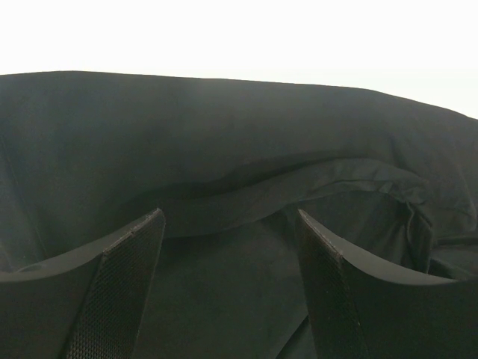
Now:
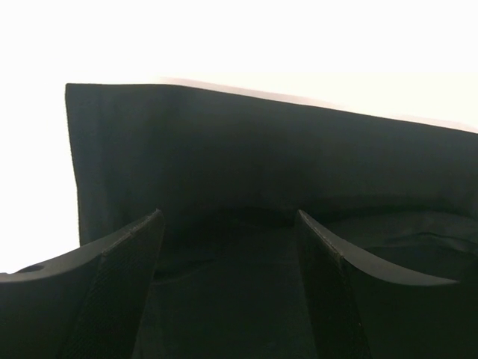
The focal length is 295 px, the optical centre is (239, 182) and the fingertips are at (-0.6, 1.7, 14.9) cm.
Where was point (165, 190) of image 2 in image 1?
[83, 183]
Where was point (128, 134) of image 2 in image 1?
[29, 130]
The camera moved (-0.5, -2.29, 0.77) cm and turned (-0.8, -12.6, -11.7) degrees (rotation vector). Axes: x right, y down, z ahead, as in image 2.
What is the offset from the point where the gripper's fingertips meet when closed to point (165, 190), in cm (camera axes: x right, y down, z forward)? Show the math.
Match in image 1: (83, 183)
Lens distortion: small
With the camera's turn undone = (83, 183) rotated by (0.8, 12.6, 11.7) degrees = (161, 156)
Disparity in y = 156 − 190 = -34 px
Pixels from centre = 156 − 182 = -26 px
Depth = (focal length × move down − pixels from centre × move ahead) / disparity = (295 × (-2.29) − (-26) × 0.77) / (-34) = (-675.55 − (-20.02)) / (-34) = -655.53 / (-34) = 19.3 cm
Right of the camera = (x − centre x) × depth / focal length = (165 − 239) × 19.3 / 295 = -4.8 cm
Down from the camera = (y − centre y) × depth / focal length = (190 − 182) × 19.3 / 295 = 0.5 cm
Offset = (right, down, depth) − fingertips = (-4.8, 0.5, 19.3) − (-0.6, 1.7, 14.9) = (-4.2, -1.2, 4.4) cm
Between the fingers? no
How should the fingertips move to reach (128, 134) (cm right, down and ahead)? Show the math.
Match in image 1: (29, 130)
Lens distortion: small
With the camera's turn undone = (29, 130) rotated by (0.8, 12.6, 11.7) degrees = (127, 101)
Disparity in y = 101 − 134 = -33 px
Pixels from centre = 101 − 182 = -81 px
Depth = (focal length × move down − pixels from centre × move ahead) / disparity = (295 × (-2.29) − (-81) × 0.77) / (-33) = (-675.55 − (-62.37)) / (-33) = -613.18 / (-33) = 18.6 cm
Right of the camera = (x − centre x) × depth / focal length = (128 − 239) × 18.6 / 295 = -7.0 cm
Down from the camera = (y − centre y) × depth / focal length = (134 − 182) × 18.6 / 295 = -3.0 cm
Offset = (right, down, depth) − fingertips = (-7.0, -3.0, 18.6) − (-0.6, 1.7, 14.9) = (-6.4, -4.7, 3.7) cm
Between the fingers? no
